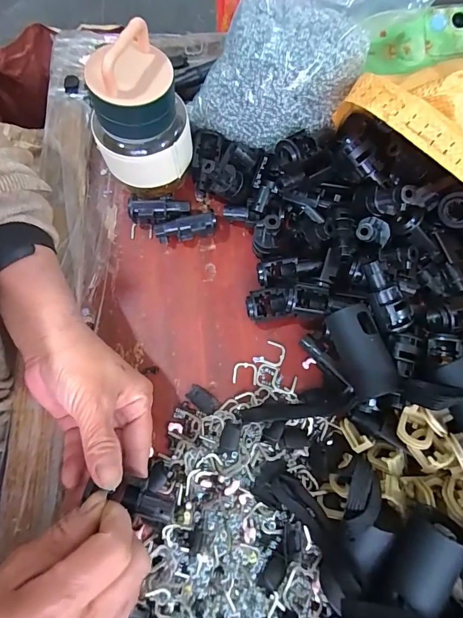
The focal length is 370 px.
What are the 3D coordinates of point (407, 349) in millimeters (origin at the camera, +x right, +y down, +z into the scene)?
(124, 26, 266)

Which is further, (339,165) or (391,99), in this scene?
(339,165)

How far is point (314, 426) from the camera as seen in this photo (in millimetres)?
293

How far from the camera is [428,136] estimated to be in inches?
8.92

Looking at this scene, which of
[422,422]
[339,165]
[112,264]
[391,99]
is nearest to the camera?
[391,99]

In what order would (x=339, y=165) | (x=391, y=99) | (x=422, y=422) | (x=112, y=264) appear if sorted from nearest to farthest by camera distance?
(x=391, y=99) → (x=422, y=422) → (x=339, y=165) → (x=112, y=264)

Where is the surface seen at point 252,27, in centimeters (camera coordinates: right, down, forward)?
(1.7, -22.3, 27.0)

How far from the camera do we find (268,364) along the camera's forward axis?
1.004 feet

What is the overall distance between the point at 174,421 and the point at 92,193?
0.722ft

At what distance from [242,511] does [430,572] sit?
0.11 metres

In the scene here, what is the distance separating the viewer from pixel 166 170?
301mm

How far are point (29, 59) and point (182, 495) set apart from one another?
0.75 m

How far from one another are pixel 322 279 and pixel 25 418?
0.812 ft

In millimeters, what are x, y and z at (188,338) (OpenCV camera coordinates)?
(-36, 21, 313)

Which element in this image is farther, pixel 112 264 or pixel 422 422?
pixel 112 264

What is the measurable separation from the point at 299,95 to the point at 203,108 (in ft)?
0.30

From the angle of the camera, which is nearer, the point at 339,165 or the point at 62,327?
the point at 62,327

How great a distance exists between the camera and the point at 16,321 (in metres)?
0.26

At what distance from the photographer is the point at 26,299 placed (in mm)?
251

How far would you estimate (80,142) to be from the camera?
0.34 m

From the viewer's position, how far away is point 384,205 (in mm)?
276

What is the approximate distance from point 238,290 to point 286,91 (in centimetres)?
16.4

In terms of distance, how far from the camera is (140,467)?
10.12 inches
